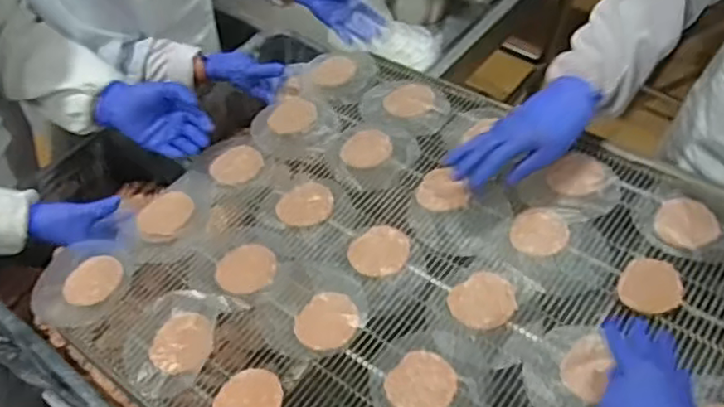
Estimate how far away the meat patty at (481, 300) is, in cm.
71.5
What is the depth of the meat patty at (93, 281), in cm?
78.5
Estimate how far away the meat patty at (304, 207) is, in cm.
82.9
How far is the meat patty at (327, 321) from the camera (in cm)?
72.0
